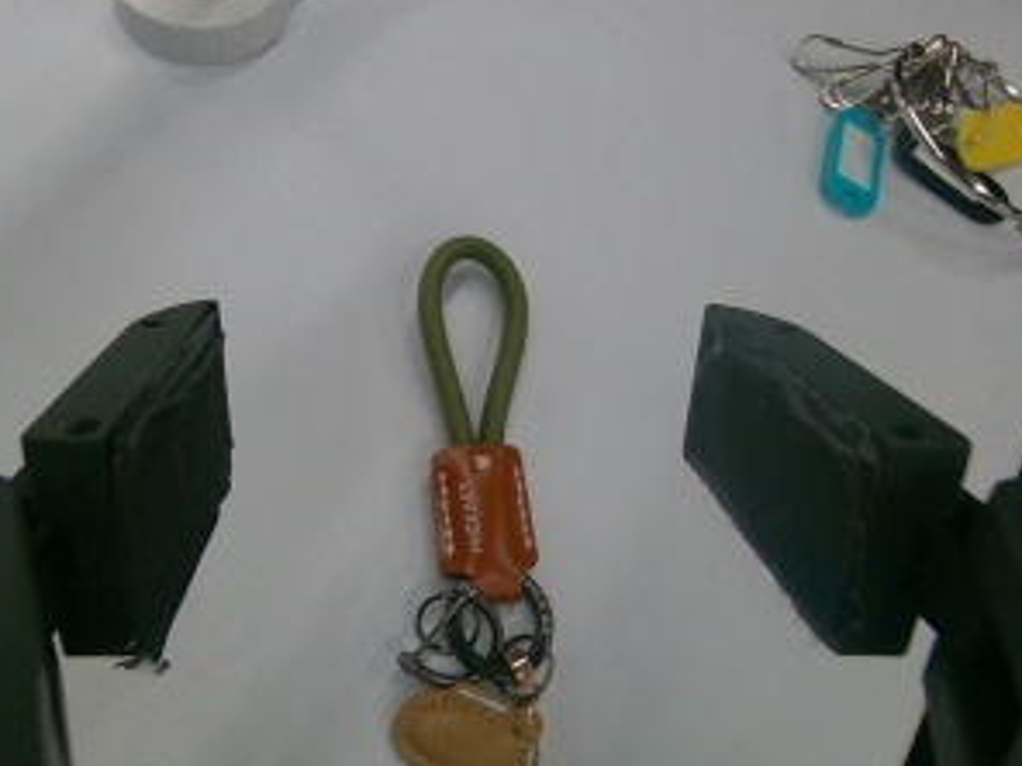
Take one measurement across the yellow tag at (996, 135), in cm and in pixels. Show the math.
Physical size ~ 2.2 cm
Endpoints: (996, 108), (996, 167)
Size in pixels = 167 - 108 = 59 px
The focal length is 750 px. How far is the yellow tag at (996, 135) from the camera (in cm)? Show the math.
Distance = focal length * physical size / size in pixels = 750 * 2.2 / 59 = 28.0 cm
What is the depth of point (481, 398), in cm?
21.8
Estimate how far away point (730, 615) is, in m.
0.204
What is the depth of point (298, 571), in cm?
19.3
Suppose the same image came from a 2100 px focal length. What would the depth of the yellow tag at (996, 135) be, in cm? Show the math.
Distance = focal length * physical size / size in pixels = 2100 * 2.2 / 59 = 78.3 cm
